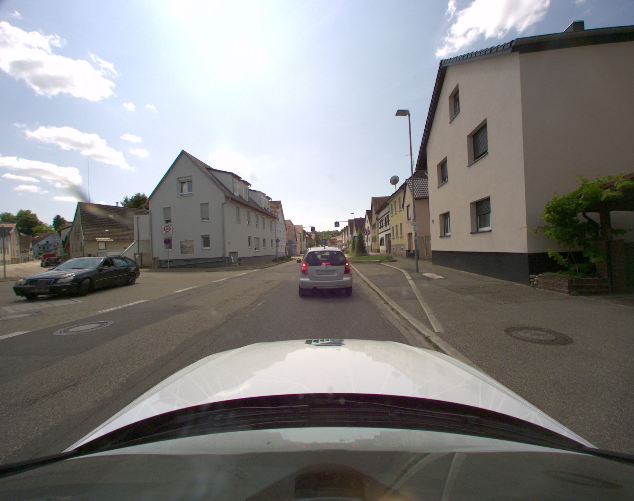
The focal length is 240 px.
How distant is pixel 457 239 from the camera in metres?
11.4

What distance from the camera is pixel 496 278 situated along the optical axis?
27.3 ft

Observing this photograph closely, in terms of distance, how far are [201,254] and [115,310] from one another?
17337 millimetres

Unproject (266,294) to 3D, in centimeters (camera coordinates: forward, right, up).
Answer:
(795, -186, -152)

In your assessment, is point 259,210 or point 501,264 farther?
point 259,210

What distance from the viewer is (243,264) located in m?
25.6

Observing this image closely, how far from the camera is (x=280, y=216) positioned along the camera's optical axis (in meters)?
42.8

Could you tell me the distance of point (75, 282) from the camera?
8337 millimetres

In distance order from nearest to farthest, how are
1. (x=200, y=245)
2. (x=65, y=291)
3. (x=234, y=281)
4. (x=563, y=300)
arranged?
(x=563, y=300), (x=65, y=291), (x=234, y=281), (x=200, y=245)

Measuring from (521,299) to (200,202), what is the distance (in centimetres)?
2409

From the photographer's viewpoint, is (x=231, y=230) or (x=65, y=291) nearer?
(x=65, y=291)

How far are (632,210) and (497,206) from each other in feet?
9.94

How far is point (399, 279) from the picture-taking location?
1015cm

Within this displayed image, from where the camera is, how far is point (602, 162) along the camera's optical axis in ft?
21.9

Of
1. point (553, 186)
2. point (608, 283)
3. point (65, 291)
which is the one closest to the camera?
point (608, 283)

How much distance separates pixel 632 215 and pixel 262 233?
30346 mm

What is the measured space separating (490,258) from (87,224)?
48382 mm

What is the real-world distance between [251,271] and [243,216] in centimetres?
1059

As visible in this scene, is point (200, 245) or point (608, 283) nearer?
point (608, 283)

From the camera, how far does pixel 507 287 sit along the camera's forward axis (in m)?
6.92

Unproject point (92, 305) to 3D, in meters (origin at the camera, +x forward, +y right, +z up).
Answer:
(6.85, -6.60, -1.61)

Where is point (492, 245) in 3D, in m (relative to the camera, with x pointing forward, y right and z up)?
(8.56, 6.18, 0.12)

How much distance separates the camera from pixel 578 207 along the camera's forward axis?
5.62 metres
